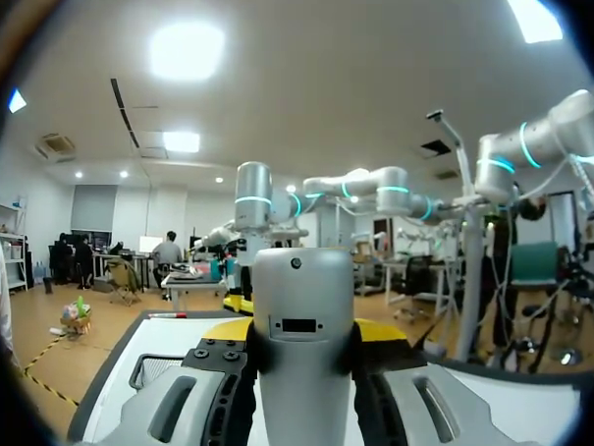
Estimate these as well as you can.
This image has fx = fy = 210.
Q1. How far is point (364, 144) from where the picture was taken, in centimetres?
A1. 304.4cm.

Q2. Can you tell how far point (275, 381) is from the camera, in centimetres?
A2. 7.3cm.

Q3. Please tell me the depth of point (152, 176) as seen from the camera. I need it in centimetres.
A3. 380.6cm.

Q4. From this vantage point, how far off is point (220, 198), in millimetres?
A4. 4938mm.

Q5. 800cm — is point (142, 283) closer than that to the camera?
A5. Yes.

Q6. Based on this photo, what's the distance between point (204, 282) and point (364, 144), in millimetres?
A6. 2945mm.

